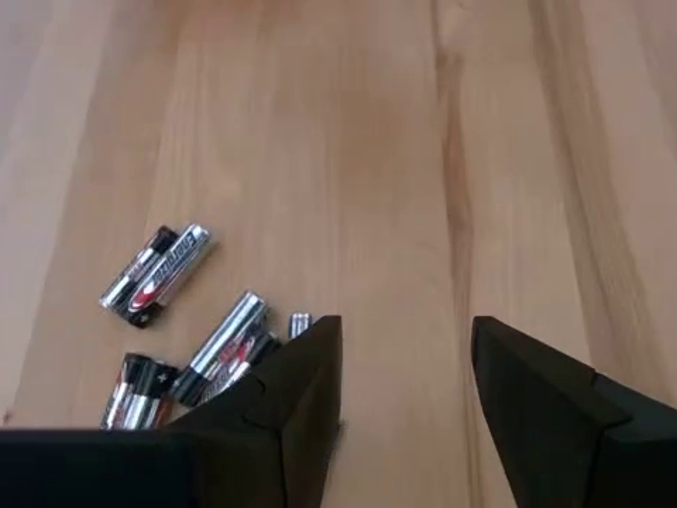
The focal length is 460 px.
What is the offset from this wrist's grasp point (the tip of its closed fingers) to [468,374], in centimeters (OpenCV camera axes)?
(2.9, 2.4, 5.5)

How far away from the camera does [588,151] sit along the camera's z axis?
0.184 metres

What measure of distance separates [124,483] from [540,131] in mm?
200

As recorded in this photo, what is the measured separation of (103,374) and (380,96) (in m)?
0.173

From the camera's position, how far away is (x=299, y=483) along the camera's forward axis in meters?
0.065

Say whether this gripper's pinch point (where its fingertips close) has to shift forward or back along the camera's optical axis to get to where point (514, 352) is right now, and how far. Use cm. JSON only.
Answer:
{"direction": "back", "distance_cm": 2.6}

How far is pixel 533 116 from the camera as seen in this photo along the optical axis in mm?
195

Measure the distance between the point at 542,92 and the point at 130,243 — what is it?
0.657 feet

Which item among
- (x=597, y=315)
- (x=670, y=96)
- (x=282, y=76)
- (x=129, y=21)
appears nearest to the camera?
(x=597, y=315)

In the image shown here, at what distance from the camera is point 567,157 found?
0.185 meters

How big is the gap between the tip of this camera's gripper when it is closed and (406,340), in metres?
0.066

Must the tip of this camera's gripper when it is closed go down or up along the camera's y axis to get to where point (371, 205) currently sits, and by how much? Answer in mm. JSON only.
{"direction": "up", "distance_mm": 41}

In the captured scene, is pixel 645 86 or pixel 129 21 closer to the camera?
pixel 645 86

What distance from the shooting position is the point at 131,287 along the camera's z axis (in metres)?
0.199

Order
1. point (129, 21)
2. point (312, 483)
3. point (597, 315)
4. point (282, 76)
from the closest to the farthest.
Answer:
point (312, 483)
point (597, 315)
point (282, 76)
point (129, 21)

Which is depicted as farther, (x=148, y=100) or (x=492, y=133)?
(x=148, y=100)

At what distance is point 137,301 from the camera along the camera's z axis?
19.2 centimetres

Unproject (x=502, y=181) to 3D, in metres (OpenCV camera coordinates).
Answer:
(0.069, -0.031, 0.188)

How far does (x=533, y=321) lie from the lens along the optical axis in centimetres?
16.5

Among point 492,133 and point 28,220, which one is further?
point 28,220

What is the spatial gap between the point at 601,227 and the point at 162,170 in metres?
0.200

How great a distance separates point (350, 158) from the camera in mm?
208

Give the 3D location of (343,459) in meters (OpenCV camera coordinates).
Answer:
(0.002, 0.074, 0.163)

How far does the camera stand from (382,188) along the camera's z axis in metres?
0.199

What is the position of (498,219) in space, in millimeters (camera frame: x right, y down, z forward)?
(65, -14, 182)

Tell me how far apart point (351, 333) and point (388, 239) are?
42mm

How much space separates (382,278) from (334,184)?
5.0cm
